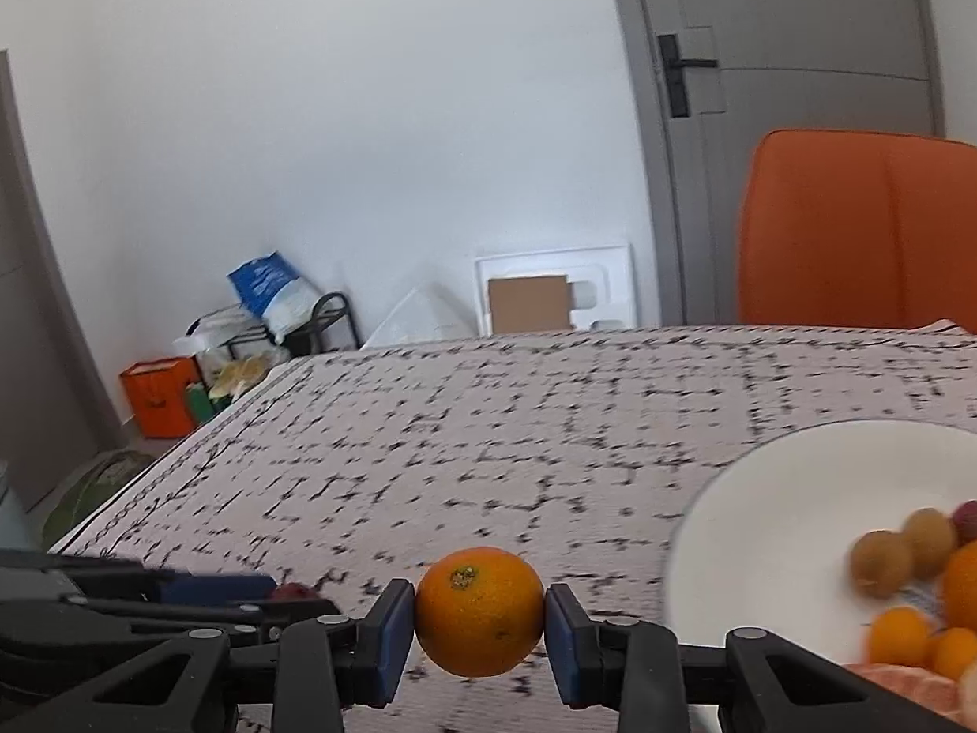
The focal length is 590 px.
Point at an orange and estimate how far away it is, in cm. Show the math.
Location: (481, 599)
Edges: (479, 547), (479, 676)
Apparent span = 676 - 547 = 129 px
Actual span ≈ 2.9 cm
Distance = focal length · actual span / apparent span = 590 · 2.9 / 129 = 13.3 cm
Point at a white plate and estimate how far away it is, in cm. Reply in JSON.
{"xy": [762, 546], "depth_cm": 20.9}
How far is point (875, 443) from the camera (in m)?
0.22
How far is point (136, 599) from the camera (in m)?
0.21
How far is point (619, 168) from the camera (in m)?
1.45
